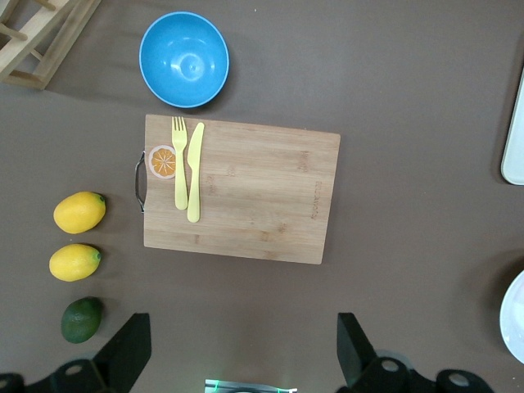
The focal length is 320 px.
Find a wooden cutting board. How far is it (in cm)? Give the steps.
Position in the image: (268, 176)
Edge pixels: (148, 180), (330, 199)
Size in pixels = √((330 − 148)² + (199 − 180)²) = 183 px
Actual size ≈ 31.9 cm
Distance = focal length × actual size / size in pixels = 320 × 31.9 / 183 = 55.8 cm
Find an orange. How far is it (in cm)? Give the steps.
Position in the image: (162, 165)
Edge pixels: (161, 145), (161, 178)
Size in pixels = 178 − 145 = 33 px
Actual size ≈ 5.5 cm
Distance = focal length × actual size / size in pixels = 320 × 5.5 / 33 = 53.3 cm
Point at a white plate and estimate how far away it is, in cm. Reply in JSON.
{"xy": [512, 310], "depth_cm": 60.0}
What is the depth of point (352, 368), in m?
0.123
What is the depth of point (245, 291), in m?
0.606
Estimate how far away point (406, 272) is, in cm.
59.8
